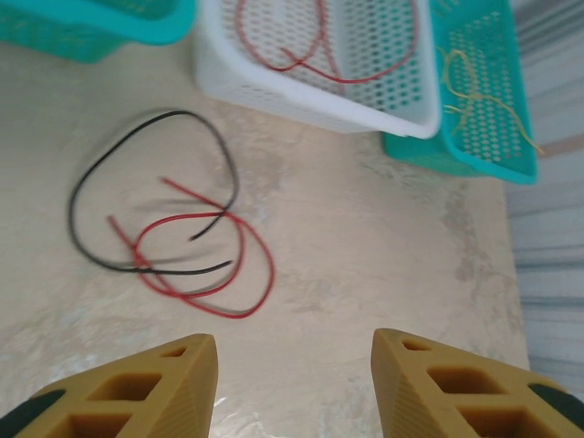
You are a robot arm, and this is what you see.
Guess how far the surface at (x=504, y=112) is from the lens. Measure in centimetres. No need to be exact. 56
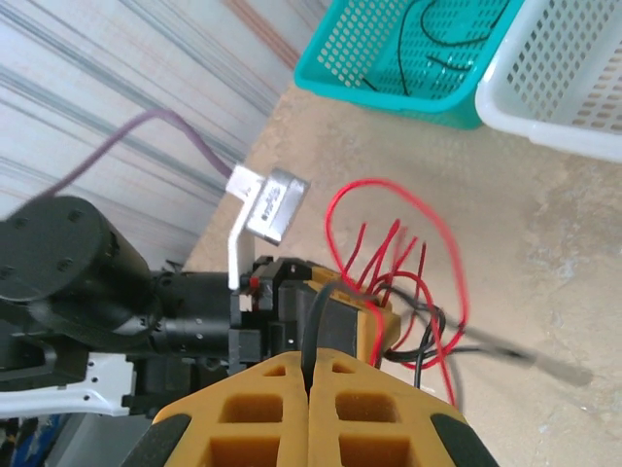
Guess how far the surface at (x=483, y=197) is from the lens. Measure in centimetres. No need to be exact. 40
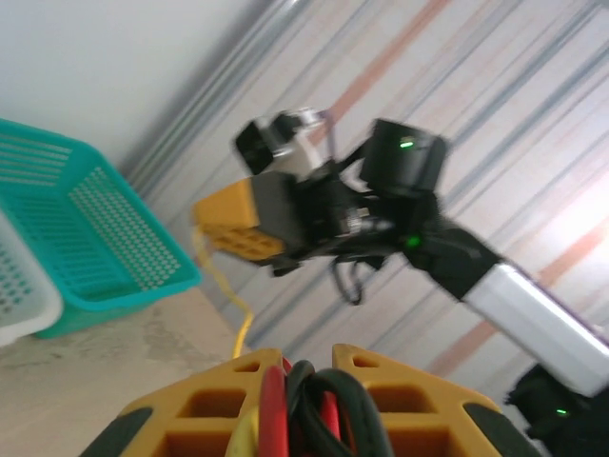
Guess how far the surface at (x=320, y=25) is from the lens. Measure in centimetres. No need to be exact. 81
